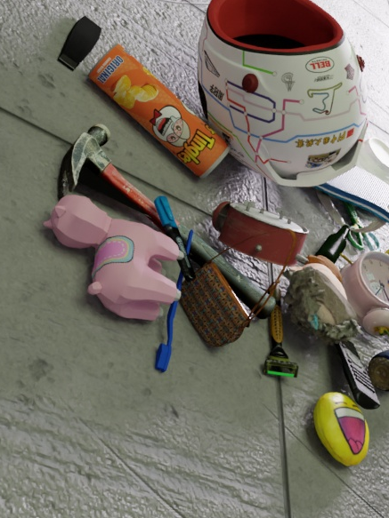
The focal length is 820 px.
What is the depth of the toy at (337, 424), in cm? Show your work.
Edge pixels: (324, 394), (360, 462)
Physical span parallel to the image plane ≈ 9.6 cm
Span in the image = sqrt((360 - 324)^2 + (462 - 394)^2) = 77 px
Distance = focal length * physical span / span in the image = 820 * 9.6 / 77 = 102.2 cm
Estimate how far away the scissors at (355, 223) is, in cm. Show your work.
Edge pixels: (343, 202), (376, 250)
Physical span parallel to the image plane ≈ 9.7 cm
Span in the image = sqrt((376 - 343)^2 + (250 - 202)^2) = 58 px
Distance = focal length * physical span / span in the image = 820 * 9.7 / 58 = 137.1 cm
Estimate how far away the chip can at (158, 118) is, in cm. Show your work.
Edge pixels: (101, 58), (218, 164)
Physical span parallel to the image plane ≈ 21.9 cm
Span in the image = sqrt((218 - 101)^2 + (164 - 58)^2) = 158 px
Distance = focal length * physical span / span in the image = 820 * 21.9 / 158 = 113.7 cm
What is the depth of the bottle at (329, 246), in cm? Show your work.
Edge pixels: (347, 225), (325, 257)
Physical span parallel to the image plane ≈ 6.0 cm
Span in the image = sqrt((347 - 325)^2 + (257 - 225)^2) = 39 px
Distance = focal length * physical span / span in the image = 820 * 6.0 / 39 = 126.2 cm
